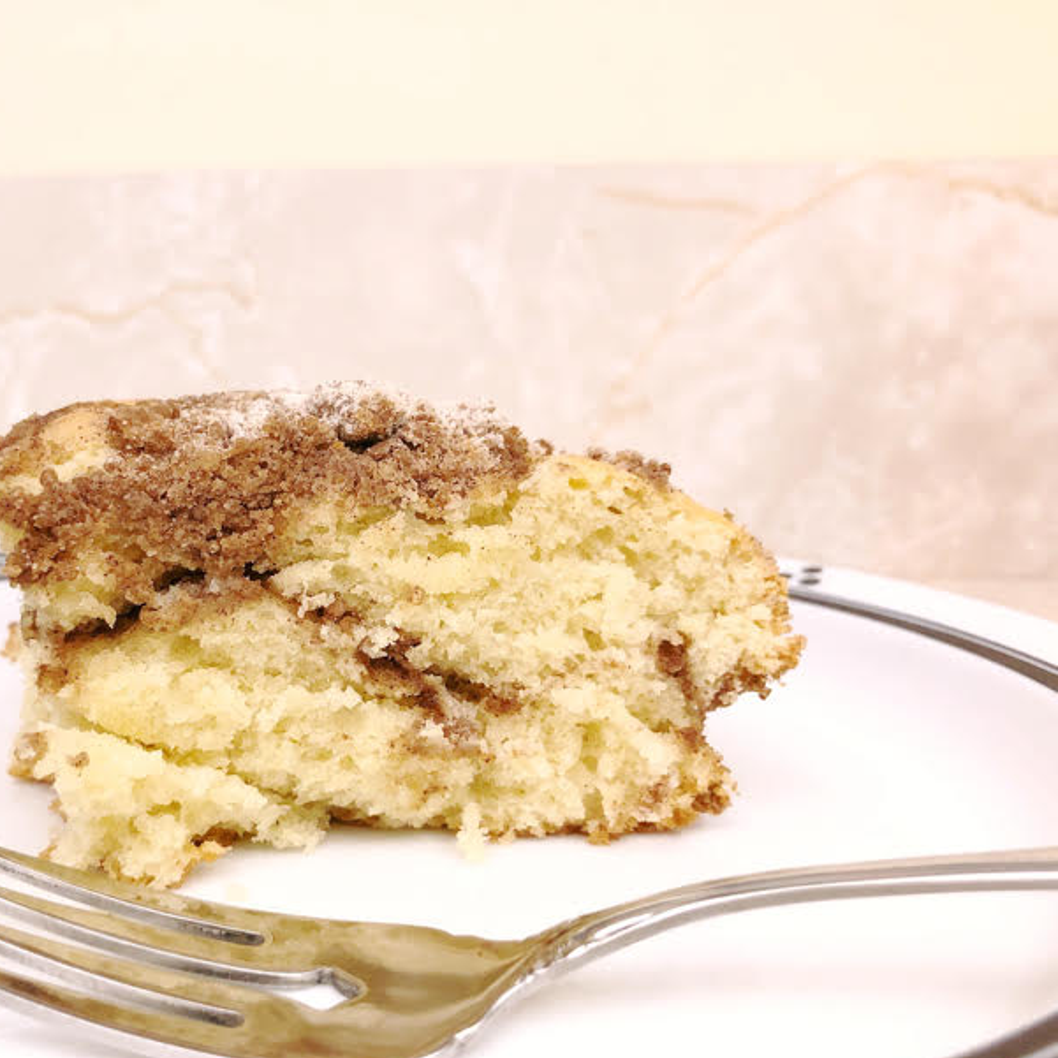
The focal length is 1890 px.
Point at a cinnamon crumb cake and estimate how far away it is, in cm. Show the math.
Position in the image: (361, 624)
Endpoints: (23, 602), (798, 652)
Size in pixels = sqrt((798 - 23)^2 + (652 - 602)^2) = 777 px
Physical size ≈ 9.3 cm
Depth = focal length * physical size / size in pixels = 1890 * 9.3 / 777 = 22.6 cm
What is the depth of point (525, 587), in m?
0.228
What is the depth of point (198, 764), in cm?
22.7
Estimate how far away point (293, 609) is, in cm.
22.6
